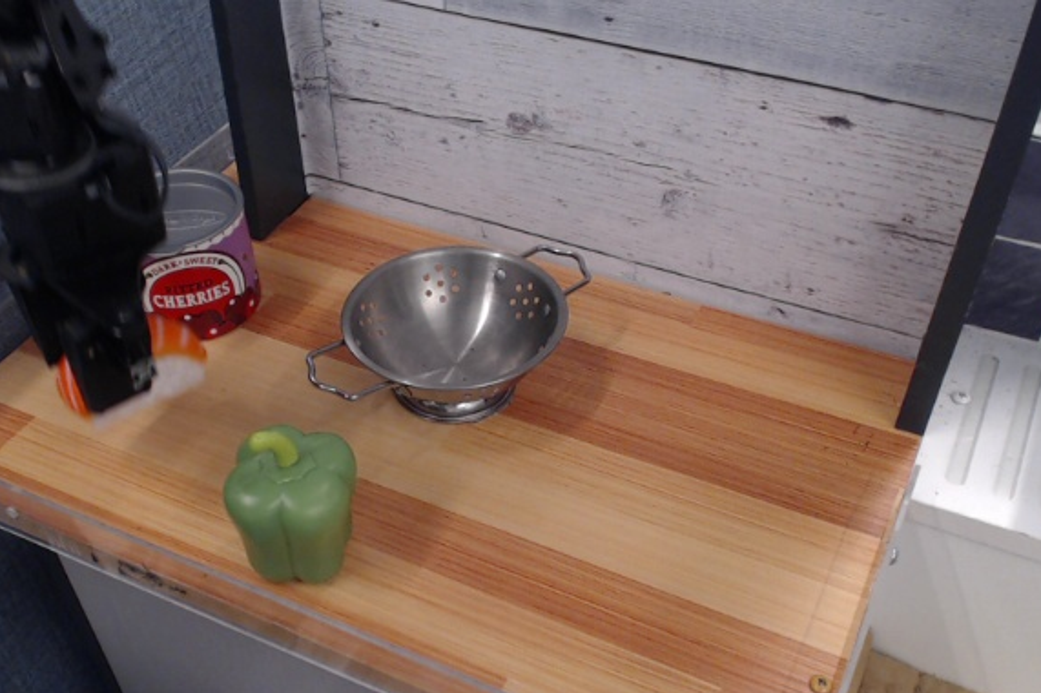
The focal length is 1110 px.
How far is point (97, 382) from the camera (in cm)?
40.9
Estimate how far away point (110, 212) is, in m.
0.39
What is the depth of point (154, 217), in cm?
40.5
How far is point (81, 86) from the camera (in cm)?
35.3
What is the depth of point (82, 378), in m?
0.41
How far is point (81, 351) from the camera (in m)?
0.40
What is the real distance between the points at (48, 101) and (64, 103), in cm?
1.2
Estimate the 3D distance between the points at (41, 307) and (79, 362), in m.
0.05
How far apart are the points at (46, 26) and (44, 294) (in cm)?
13.3
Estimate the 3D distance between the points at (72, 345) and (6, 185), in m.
0.07
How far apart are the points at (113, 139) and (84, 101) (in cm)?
2.5
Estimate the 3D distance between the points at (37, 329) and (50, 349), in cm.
1.3
